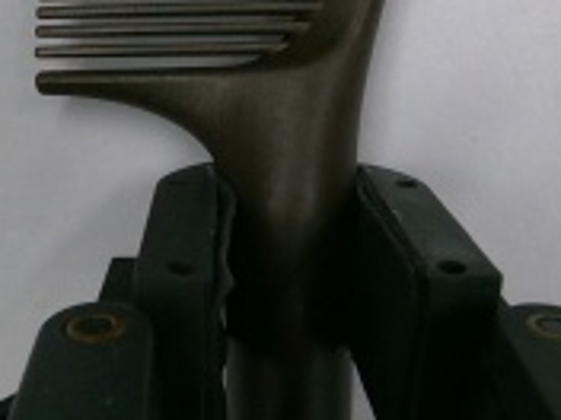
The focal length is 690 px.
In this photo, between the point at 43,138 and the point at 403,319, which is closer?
the point at 403,319

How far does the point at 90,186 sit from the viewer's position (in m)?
0.102

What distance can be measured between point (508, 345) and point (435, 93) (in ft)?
0.146

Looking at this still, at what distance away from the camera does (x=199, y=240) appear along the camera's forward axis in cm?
7.8

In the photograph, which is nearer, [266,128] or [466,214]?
[266,128]

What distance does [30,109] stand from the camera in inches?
3.91

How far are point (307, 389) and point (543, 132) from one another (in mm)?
52

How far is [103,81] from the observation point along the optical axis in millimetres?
83

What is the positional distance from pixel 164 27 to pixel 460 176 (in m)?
0.049

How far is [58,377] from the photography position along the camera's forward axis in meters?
0.062

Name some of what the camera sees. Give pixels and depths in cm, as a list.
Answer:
- dark comb [266, 81]: 8.2 cm

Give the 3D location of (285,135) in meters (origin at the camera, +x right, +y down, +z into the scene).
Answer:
(0.000, -0.009, 0.084)

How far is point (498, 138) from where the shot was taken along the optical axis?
10.4 cm

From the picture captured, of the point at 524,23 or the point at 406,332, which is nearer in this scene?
the point at 406,332

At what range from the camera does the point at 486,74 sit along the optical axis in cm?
10.2

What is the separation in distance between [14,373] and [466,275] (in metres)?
0.074

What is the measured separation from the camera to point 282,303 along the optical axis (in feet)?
0.283

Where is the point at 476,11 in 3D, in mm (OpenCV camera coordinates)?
(27, -28, 100)
